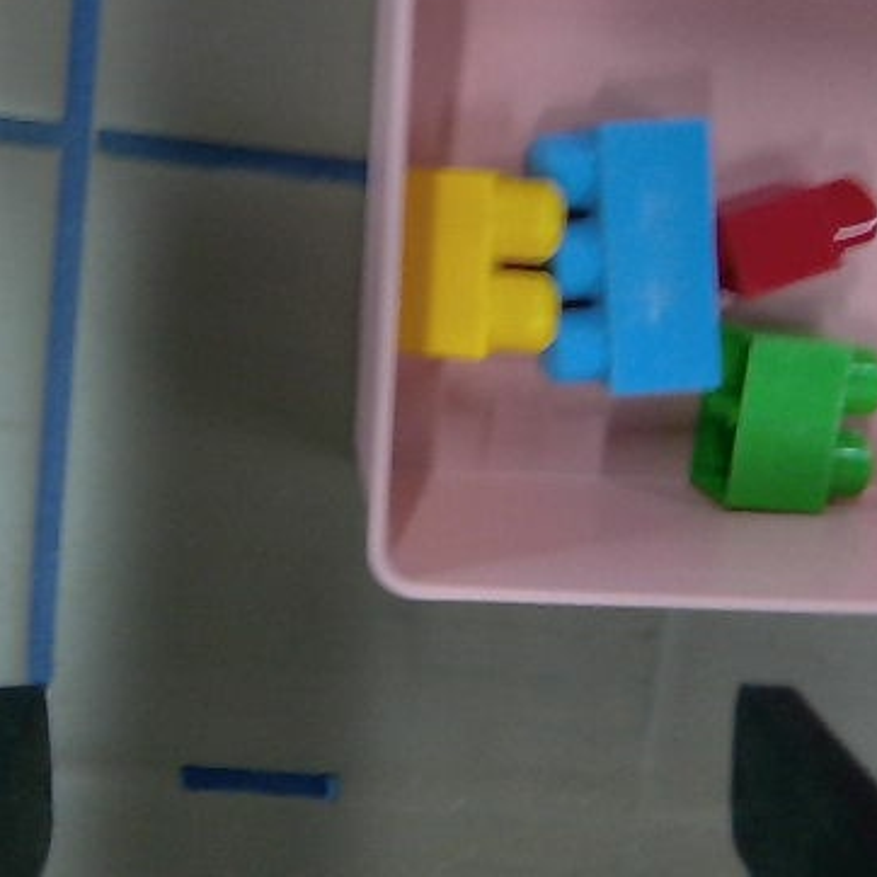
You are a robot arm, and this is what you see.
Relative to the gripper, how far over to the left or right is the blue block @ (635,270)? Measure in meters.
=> 0.099 meters to the right
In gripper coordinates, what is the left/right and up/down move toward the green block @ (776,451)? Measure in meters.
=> 0.151 meters to the right and 0.024 meters down
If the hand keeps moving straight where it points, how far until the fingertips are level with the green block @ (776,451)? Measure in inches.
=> approx. 9.4 inches
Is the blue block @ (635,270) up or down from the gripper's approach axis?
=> up
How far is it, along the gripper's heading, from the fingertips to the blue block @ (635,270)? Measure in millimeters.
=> approx. 239 millimeters
